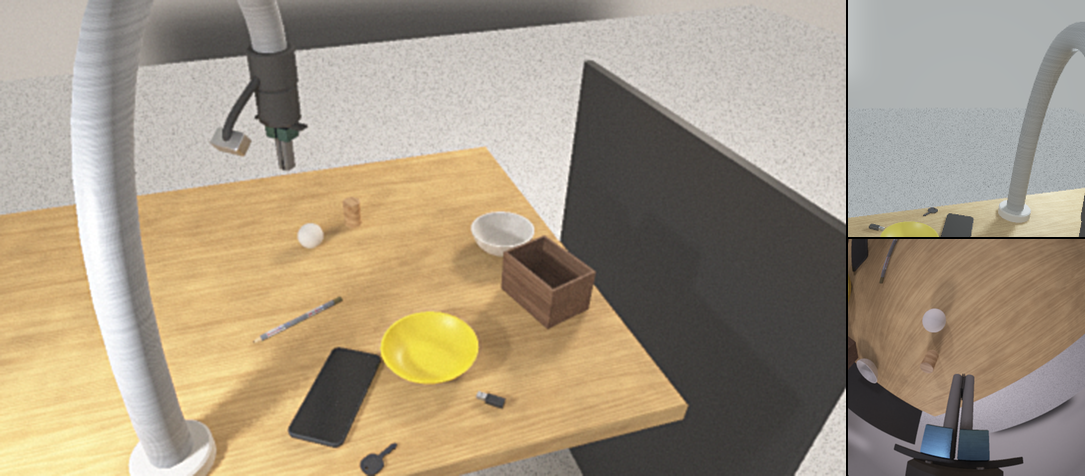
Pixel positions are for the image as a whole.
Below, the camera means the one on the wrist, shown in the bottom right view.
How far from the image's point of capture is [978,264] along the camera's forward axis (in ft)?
0.437

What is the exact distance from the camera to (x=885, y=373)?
1.024ft

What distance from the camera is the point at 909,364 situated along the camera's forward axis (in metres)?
0.277

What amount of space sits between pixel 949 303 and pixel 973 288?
5.1 centimetres

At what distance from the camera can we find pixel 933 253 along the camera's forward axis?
120 mm

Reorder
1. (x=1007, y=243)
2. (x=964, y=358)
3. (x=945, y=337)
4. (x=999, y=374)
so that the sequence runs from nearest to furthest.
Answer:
(x=1007, y=243) < (x=945, y=337) < (x=964, y=358) < (x=999, y=374)

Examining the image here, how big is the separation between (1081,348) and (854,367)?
9.560 feet

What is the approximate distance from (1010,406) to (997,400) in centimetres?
50.5

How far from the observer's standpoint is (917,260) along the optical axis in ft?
0.418

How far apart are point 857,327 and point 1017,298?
435 millimetres

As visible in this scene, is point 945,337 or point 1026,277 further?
point 945,337

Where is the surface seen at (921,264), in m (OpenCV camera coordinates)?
(-0.086, -0.167, 0.132)

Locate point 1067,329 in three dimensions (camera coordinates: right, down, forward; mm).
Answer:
(254, -74, 182)

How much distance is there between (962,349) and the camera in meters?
0.240

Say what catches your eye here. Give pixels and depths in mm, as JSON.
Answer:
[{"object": "ball", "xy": [934, 320], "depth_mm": 161}, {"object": "cylinder", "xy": [929, 361], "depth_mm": 212}, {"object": "bowl", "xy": [867, 370], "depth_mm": 294}]

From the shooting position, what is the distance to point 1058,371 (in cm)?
151.2

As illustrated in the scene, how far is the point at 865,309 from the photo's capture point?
17.6 cm

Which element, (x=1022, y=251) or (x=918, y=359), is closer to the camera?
(x=1022, y=251)
